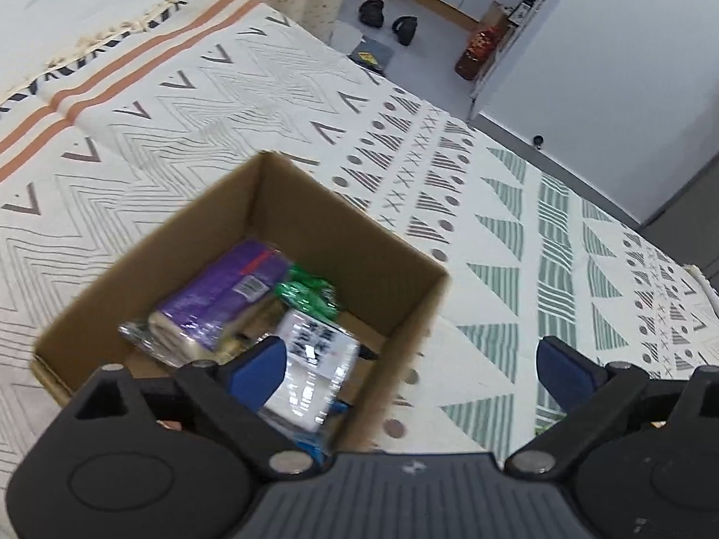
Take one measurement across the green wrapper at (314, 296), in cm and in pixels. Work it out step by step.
Physical size ≈ 4.4 cm
Edge pixels: (283, 280), (340, 310)
Size in pixels = √((340 − 283)² + (310 − 280)²) = 64 px
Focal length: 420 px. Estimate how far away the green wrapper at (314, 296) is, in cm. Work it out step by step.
Depth = focal length × physical size / size in pixels = 420 × 4.4 / 64 = 28.9 cm
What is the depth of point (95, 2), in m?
0.412
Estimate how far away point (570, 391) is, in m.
0.110
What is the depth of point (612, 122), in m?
1.451
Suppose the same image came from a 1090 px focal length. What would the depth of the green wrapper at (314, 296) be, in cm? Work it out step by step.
Depth = focal length × physical size / size in pixels = 1090 × 4.4 / 64 = 74.9 cm
